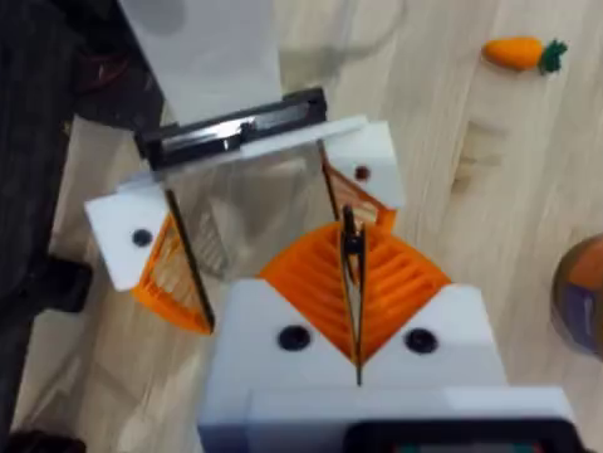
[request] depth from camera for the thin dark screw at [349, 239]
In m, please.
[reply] 0.185m
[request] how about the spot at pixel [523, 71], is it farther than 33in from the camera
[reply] no
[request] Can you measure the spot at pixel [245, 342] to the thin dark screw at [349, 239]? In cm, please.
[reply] 6.6cm
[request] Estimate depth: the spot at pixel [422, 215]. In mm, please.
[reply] 459mm
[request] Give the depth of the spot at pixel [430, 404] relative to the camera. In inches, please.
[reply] 4.1in
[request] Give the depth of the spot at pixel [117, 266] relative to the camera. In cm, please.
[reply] 26.4cm
